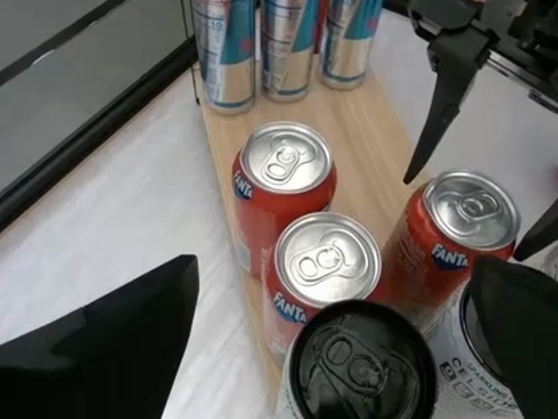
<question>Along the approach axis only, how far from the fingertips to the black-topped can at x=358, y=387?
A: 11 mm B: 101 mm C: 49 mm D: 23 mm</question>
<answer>D: 23 mm</answer>
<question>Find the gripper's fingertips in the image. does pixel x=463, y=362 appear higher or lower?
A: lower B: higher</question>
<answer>A: lower</answer>
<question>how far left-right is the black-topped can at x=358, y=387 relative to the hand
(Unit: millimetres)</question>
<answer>Right 13 mm.</answer>
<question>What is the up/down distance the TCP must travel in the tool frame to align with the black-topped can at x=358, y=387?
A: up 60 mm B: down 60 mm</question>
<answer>B: down 60 mm</answer>
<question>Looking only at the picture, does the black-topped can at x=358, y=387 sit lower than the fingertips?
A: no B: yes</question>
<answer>B: yes</answer>
